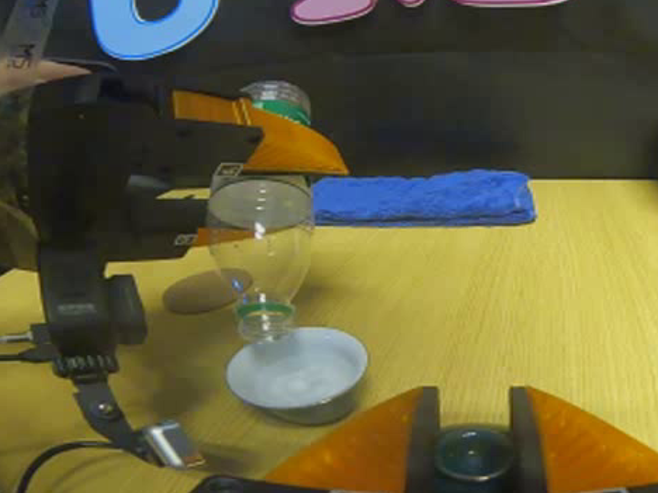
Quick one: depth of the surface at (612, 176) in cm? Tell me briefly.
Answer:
Estimated at 51.1 centimetres.
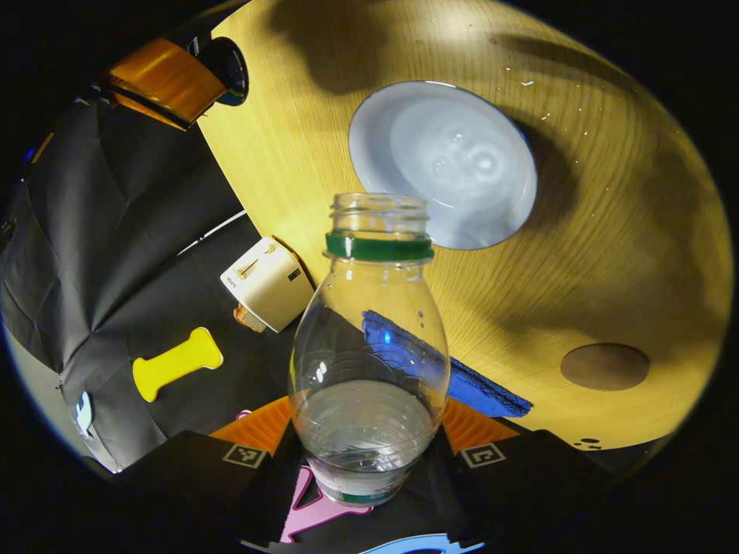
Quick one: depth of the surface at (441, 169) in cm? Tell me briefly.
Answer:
Estimated at 10.6 centimetres.
